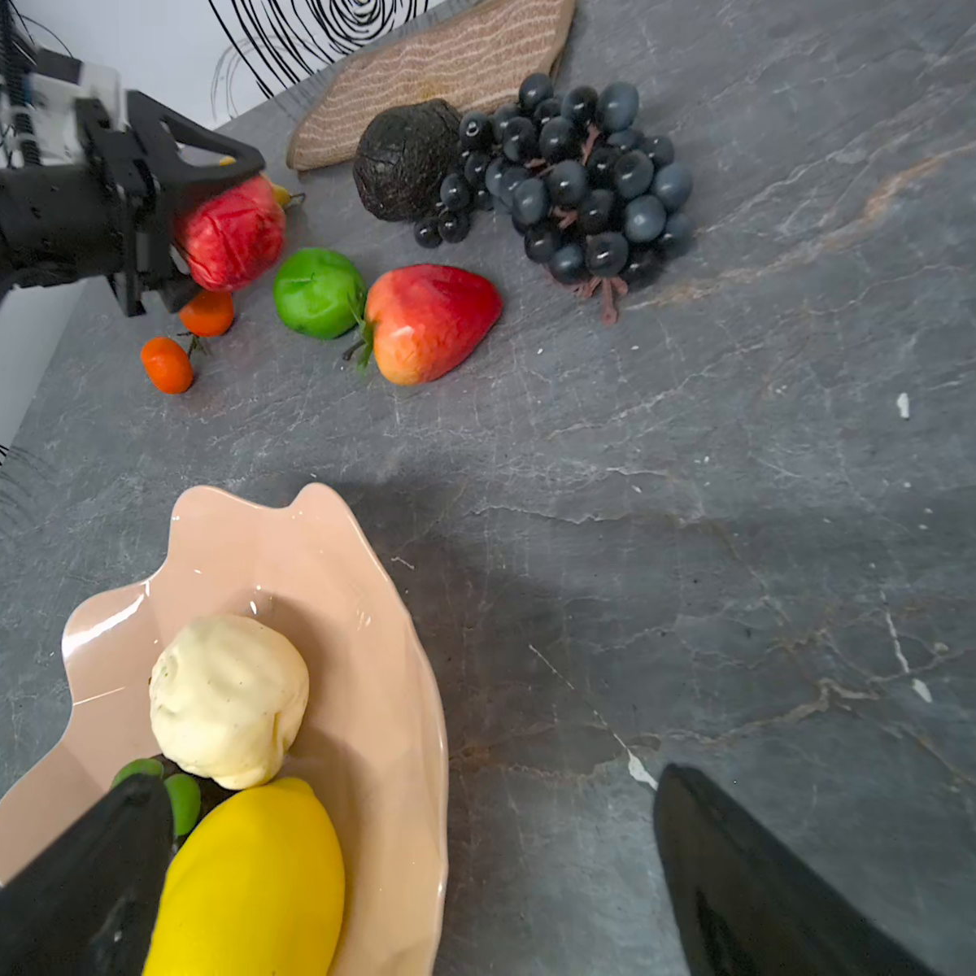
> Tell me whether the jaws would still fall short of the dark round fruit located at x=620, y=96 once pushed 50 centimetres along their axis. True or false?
False.
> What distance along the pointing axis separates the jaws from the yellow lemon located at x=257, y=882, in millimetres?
About 48 millimetres.
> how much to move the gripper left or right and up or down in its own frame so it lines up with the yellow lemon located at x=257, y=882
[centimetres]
Left: 5 centimetres / down: 11 centimetres.
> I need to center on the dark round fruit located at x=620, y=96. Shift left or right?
Right.
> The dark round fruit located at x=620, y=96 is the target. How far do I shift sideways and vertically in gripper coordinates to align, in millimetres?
Right: 98 millimetres / up: 123 millimetres.
